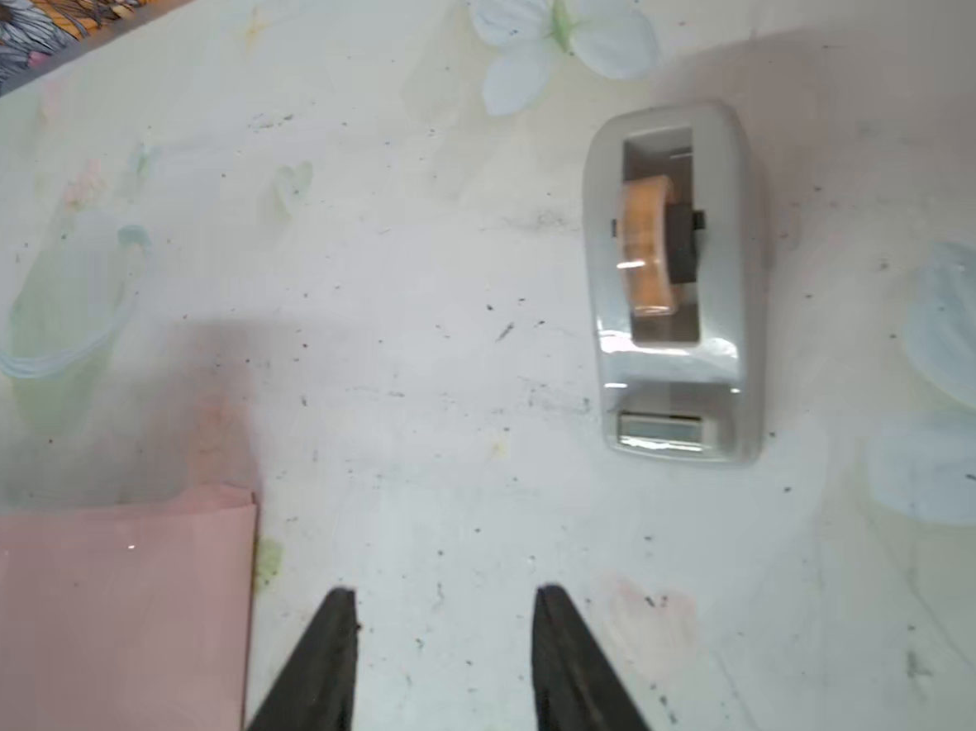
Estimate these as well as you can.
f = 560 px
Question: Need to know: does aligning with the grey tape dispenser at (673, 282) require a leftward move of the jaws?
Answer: No

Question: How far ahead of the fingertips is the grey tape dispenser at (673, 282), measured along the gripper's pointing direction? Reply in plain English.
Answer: The along-axis distance from the fingertips to the grey tape dispenser at (673, 282) works out to 10.4 cm.

